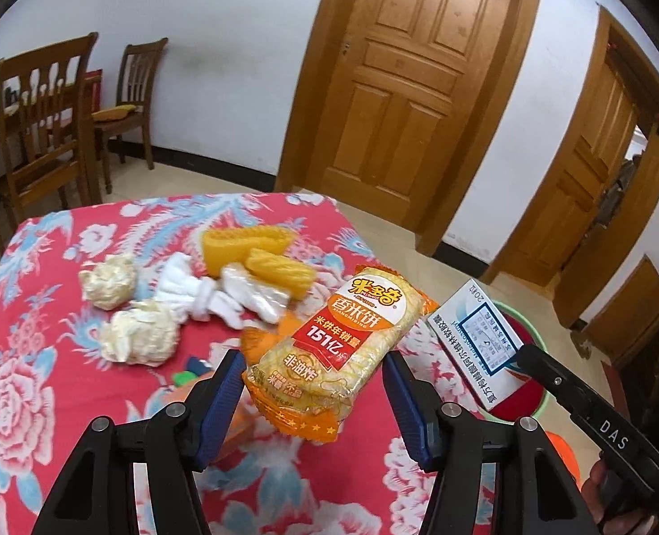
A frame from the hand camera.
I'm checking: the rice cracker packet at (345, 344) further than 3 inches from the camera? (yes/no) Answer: Yes
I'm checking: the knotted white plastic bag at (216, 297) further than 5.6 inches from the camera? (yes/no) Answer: Yes
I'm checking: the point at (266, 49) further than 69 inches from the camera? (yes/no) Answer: No
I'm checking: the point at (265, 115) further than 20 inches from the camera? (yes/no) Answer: Yes
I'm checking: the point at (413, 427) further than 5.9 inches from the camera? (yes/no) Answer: No
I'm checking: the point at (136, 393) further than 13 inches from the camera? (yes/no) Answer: No
